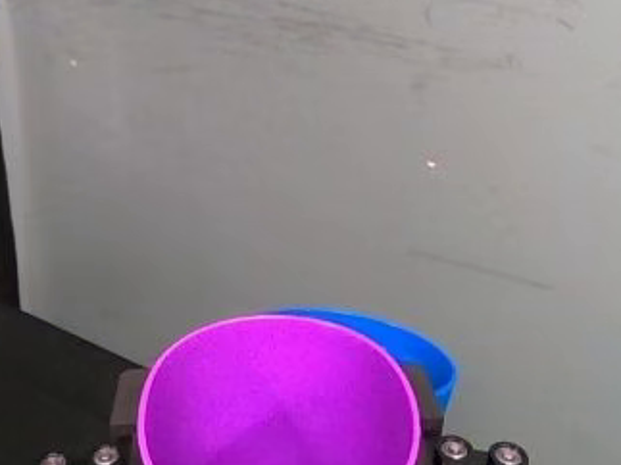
From the camera's viewpoint, the closer of pixel (581,35) and pixel (245,12) is pixel (581,35).
The range from the camera to pixel (598,39) is 0.555 meters.
The camera is separated from pixel (510,20) by 0.575 meters.
